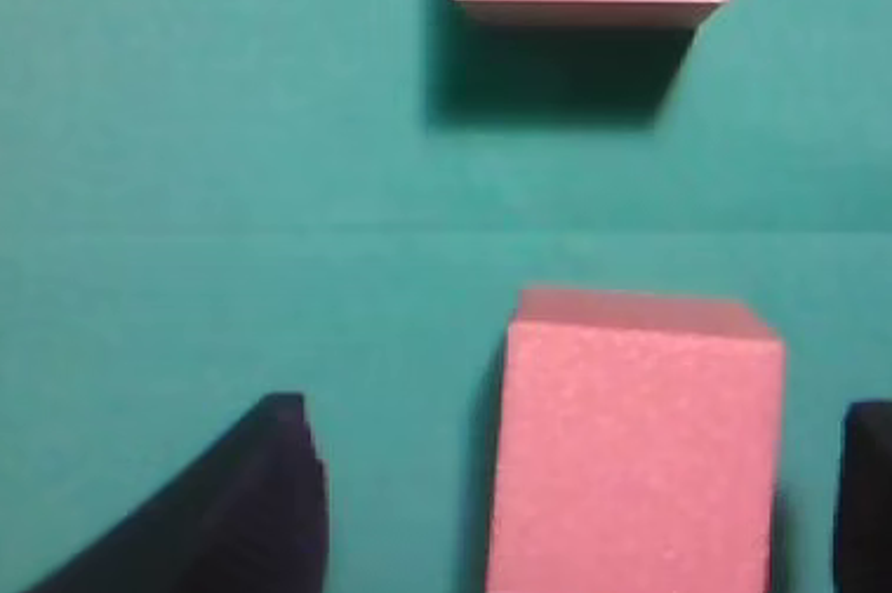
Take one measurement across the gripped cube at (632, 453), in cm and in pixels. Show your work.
Physical size: about 2.9 cm
Opposite edges: (499, 443), (774, 465)
Apparent size = sqrt((774 - 499)^2 + (465 - 443)^2) = 276 px
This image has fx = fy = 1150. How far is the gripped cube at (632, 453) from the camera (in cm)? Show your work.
Distance = focal length * physical size / apparent size = 1150 * 2.9 / 276 = 12.1 cm
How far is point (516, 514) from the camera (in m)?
0.12
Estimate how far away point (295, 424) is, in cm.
10.8
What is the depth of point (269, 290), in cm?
15.2
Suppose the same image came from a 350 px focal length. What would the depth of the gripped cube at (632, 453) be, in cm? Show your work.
Distance = focal length * physical size / apparent size = 350 * 2.9 / 276 = 3.7 cm
